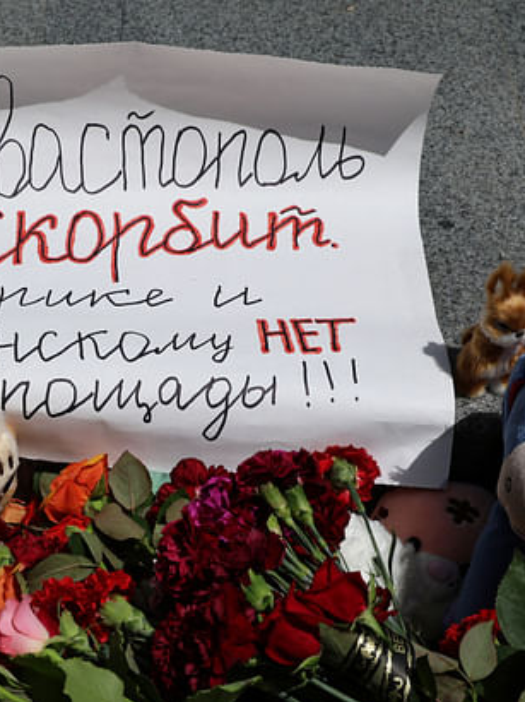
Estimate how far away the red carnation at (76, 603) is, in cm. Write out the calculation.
Edges: (30, 596), (132, 596)
Physical size ≈ 6.9 cm
Size in the image = 132 − 30 = 102 px
Focal length ≈ 1000 px
Distance from the camera = focal length × physical size / size in the image = 1000 × 6.9 / 102 = 67.6 cm
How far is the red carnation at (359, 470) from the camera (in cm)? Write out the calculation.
Edges: (326, 447), (374, 498)
Physical size ≈ 5.5 cm
Size in the image = √((374 − 326)² + (498 − 447)²) = 70 px
Distance from the camera = focal length × physical size / size in the image = 1000 × 5.5 / 70 = 78.6 cm
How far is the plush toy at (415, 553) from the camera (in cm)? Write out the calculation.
Edges: (475, 486), (418, 636)
Physical size ≈ 14.2 cm
Size in the image = √((475 − 418)² + (636 − 486)²) = 160 px
Distance from the camera = focal length × physical size / size in the image = 1000 × 14.2 / 160 = 88.8 cm
